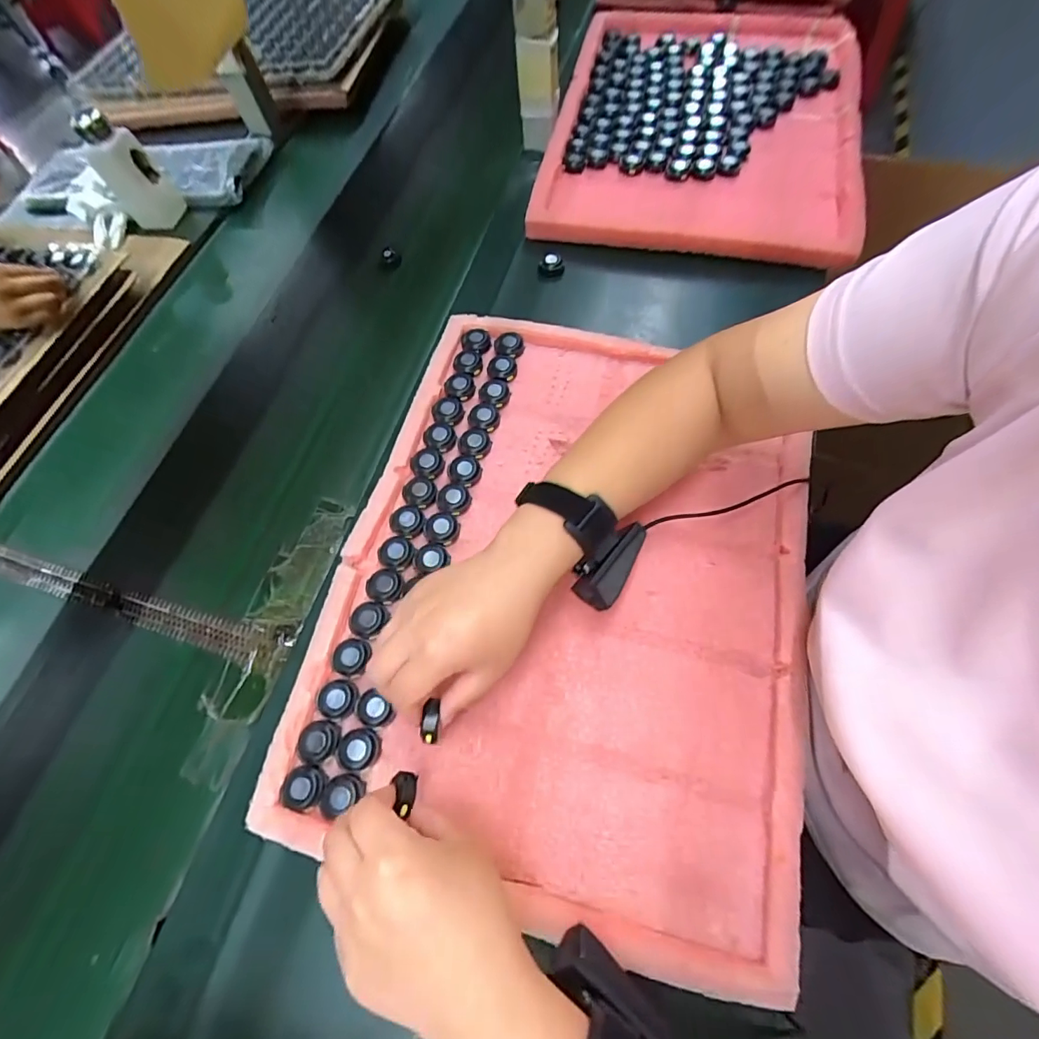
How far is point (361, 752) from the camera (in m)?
0.353
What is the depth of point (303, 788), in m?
0.347
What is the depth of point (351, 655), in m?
0.382
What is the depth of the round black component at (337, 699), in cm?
37.3
